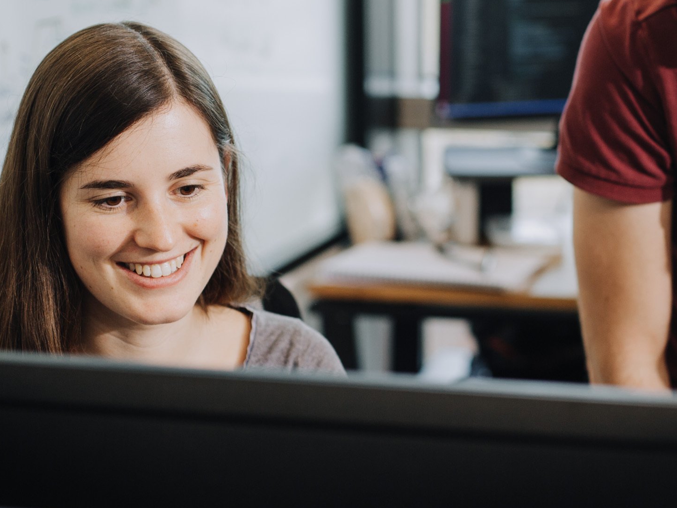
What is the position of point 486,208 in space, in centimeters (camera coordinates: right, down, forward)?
(31, -9, 292)

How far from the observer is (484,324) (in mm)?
2808

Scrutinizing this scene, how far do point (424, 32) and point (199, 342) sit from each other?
7.43 feet

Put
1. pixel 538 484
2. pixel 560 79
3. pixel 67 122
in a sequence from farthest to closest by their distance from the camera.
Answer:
pixel 560 79
pixel 67 122
pixel 538 484

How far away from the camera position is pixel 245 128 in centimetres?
294

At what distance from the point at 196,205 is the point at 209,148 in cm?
7

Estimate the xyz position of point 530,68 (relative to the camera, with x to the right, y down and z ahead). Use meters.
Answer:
(0.41, -0.39, 2.94)

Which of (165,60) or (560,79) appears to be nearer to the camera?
(165,60)

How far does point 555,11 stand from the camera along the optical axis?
9.55 feet

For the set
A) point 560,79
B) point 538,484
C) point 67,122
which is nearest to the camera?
point 538,484

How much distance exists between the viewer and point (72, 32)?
2.09 meters

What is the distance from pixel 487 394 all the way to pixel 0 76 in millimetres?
1601

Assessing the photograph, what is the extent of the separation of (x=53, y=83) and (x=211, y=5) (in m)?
1.43

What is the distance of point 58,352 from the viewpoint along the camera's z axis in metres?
1.45

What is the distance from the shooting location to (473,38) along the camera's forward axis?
2.91 meters

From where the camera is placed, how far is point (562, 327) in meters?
2.75

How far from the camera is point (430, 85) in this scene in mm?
3639

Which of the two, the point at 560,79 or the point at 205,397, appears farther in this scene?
the point at 560,79

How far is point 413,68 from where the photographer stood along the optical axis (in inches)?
145

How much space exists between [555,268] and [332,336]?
2.34ft

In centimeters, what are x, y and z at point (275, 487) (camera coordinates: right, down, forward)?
(-3, 12, 76)

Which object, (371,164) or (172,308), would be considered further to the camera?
(371,164)

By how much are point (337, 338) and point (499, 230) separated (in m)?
0.84
